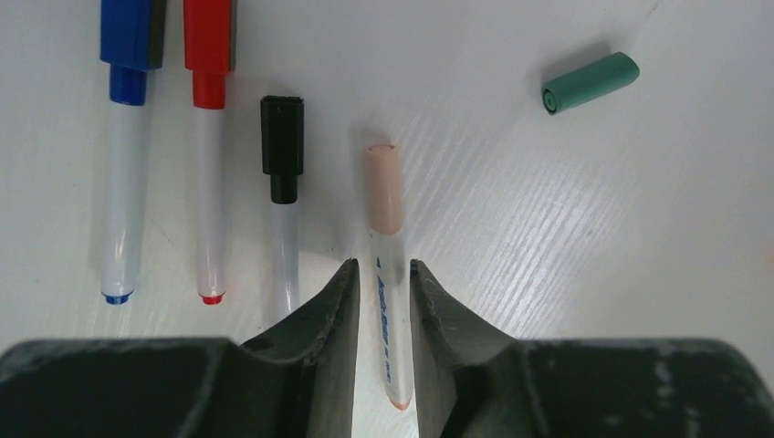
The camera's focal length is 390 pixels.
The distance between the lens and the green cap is 135 mm.
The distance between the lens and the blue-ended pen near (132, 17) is 100 mm.
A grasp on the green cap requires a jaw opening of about 12 mm.
